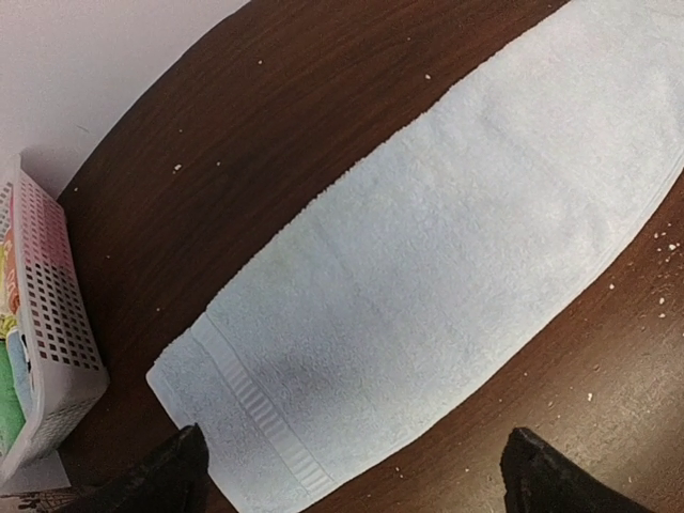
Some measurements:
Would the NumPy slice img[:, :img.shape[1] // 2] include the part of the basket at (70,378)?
Yes.
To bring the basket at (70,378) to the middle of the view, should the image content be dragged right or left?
Right.
